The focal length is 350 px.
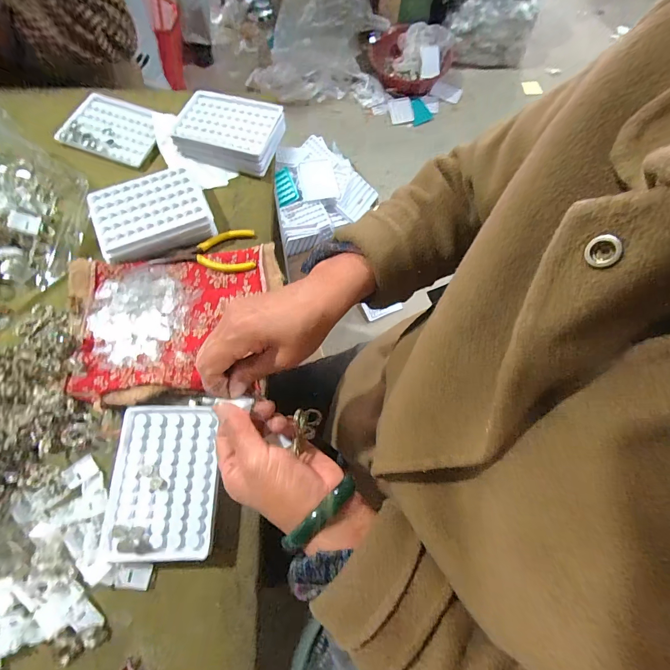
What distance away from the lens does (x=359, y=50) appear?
1593mm

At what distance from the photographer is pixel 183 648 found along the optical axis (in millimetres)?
301

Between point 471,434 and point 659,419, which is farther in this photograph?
point 471,434

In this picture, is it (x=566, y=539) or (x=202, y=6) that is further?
(x=202, y=6)

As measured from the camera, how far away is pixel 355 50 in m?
1.597

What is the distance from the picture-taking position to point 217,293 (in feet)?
1.332

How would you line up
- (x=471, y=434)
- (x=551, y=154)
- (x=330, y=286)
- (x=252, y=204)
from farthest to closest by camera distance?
1. (x=252, y=204)
2. (x=330, y=286)
3. (x=471, y=434)
4. (x=551, y=154)

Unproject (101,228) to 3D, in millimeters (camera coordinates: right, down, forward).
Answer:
(-266, -122, 400)

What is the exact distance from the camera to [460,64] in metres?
1.514

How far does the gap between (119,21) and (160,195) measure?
41.9 cm

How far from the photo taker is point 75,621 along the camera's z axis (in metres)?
0.298

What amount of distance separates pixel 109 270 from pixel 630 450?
467mm

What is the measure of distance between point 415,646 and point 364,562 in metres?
0.052

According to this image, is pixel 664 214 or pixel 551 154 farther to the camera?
pixel 551 154

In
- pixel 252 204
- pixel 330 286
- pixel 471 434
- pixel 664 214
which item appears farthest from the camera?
pixel 252 204

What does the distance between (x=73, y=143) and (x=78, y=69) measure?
212 mm

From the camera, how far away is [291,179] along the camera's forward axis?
35.47 inches

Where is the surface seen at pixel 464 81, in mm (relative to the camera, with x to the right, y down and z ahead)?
(573, -1122, 1549)

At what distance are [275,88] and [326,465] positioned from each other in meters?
1.624

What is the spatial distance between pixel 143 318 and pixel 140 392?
86 mm

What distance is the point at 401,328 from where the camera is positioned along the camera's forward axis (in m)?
0.488

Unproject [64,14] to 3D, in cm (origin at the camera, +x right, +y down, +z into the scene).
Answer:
(-41.7, -49.5, 54.1)

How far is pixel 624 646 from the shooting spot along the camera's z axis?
12.7 cm
